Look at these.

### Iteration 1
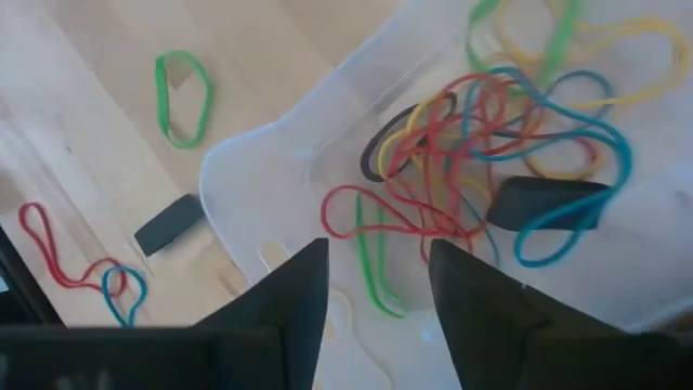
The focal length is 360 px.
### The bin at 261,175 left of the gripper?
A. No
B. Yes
B. Yes

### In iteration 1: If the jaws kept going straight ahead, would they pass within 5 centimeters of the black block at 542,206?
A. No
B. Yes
A. No


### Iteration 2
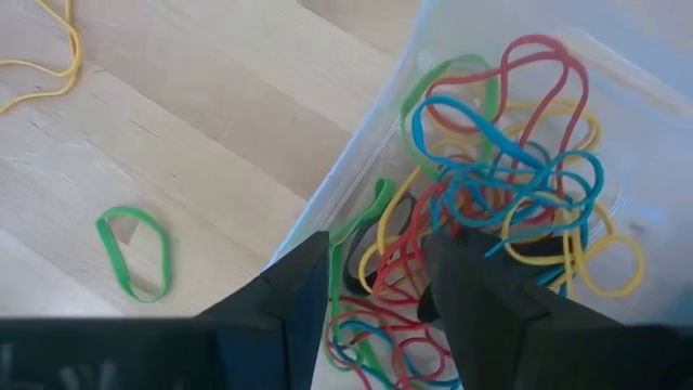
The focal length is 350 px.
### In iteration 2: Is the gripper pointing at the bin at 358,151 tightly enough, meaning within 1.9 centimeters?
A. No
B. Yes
B. Yes

